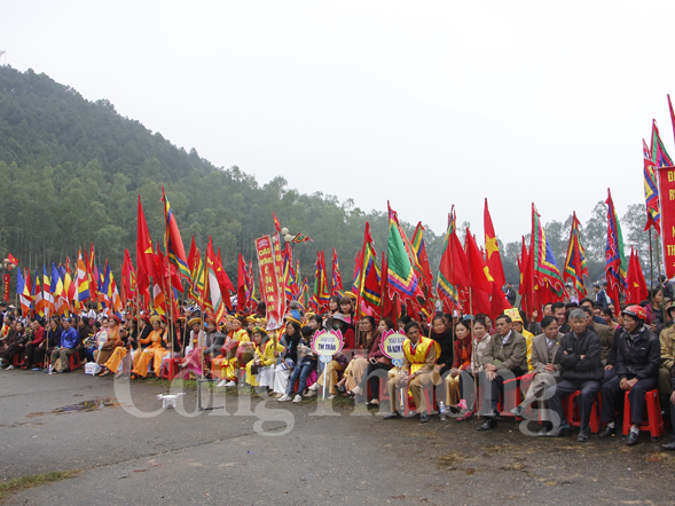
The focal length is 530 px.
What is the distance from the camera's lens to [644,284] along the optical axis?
1312 centimetres

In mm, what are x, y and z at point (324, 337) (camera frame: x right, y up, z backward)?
(-224, -1500, -9362)

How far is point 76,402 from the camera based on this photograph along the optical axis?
393 inches

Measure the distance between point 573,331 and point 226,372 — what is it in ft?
24.2

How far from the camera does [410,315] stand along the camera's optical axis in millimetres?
10080

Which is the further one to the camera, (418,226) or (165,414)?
(418,226)

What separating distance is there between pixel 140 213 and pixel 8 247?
2091 inches

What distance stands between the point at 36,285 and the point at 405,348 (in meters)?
15.7

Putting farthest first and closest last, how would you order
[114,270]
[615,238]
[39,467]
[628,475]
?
[114,270] > [615,238] > [39,467] > [628,475]

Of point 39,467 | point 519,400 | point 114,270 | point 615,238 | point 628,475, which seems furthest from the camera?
point 114,270

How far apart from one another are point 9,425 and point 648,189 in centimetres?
1128

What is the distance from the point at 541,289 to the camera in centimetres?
1143

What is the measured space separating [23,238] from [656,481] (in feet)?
208

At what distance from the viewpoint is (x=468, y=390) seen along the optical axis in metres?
7.75

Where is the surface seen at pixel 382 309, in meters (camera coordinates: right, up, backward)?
(0.85, -1.08, -10.04)

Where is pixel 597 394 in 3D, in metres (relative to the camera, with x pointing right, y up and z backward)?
(3.23, -1.76, -6.49)

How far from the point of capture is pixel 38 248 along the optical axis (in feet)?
188

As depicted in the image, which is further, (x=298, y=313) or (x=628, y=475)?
(x=298, y=313)

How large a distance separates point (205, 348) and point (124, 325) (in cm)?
381

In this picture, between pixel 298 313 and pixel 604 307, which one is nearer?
pixel 604 307

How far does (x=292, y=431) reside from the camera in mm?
7276

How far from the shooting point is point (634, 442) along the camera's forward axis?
583cm

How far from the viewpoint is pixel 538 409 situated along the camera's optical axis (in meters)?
7.11
